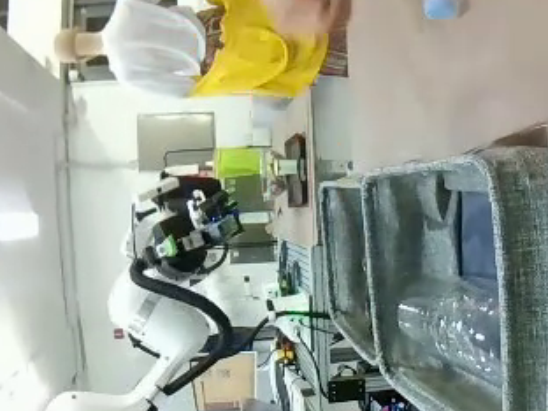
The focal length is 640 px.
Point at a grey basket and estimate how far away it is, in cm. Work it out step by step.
Pixel: (346, 248)
Opposite edges: (338, 180), (353, 347)
Apparent size = √((353 - 338)² + (347 - 180)²) = 168 px
Physical size ≈ 24.7 cm
Distance from the camera = focal length × physical size / apparent size = 640 × 24.7 / 168 = 94.1 cm
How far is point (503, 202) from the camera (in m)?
0.383
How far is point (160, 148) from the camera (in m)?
5.178
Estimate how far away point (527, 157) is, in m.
0.399
